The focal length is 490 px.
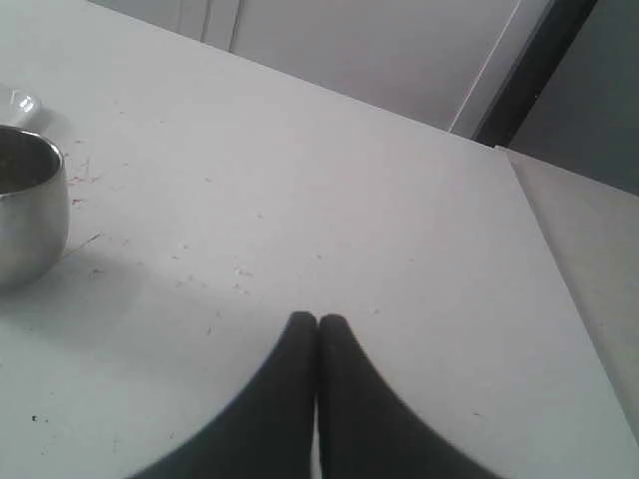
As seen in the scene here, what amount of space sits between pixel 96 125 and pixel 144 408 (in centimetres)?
30.1

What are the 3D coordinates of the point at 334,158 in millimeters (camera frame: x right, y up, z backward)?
(19, 69, -563)

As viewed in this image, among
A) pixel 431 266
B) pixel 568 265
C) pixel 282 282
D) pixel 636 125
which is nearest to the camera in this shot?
pixel 282 282

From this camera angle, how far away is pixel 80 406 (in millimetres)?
255

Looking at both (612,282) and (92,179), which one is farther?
(612,282)

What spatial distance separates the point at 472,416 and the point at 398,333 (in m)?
0.073

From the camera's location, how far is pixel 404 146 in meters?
0.655

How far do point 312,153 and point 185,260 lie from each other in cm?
24.1

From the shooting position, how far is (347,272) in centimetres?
40.7

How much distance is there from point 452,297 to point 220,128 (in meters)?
0.298

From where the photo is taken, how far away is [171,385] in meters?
0.279

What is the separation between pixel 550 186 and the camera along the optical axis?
736 mm

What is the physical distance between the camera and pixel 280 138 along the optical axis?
1.840 ft

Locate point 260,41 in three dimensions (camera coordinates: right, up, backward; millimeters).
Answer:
(-129, 390, -1093)

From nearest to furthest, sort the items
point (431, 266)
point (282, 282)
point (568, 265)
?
1. point (282, 282)
2. point (431, 266)
3. point (568, 265)

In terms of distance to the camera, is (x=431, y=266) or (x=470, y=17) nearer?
(x=431, y=266)

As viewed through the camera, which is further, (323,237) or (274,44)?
(274,44)

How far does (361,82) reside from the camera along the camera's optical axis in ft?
3.685

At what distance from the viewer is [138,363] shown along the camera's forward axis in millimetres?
284

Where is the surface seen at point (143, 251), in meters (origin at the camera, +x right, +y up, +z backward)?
(-0.125, -0.024, -0.354)

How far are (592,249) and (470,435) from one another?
15.98 inches

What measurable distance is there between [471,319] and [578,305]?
17.0 cm

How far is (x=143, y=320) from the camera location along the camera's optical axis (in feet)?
1.010
